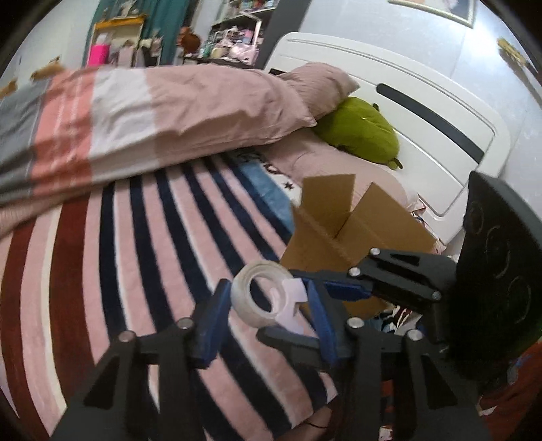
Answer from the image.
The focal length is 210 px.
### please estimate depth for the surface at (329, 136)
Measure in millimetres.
about 674mm

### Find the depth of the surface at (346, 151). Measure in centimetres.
about 69.3cm

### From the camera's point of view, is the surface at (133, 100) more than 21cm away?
yes

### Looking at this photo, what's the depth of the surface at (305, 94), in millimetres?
about 520mm

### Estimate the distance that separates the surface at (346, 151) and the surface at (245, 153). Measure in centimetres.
about 36.6cm

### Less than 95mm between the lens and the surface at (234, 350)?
no

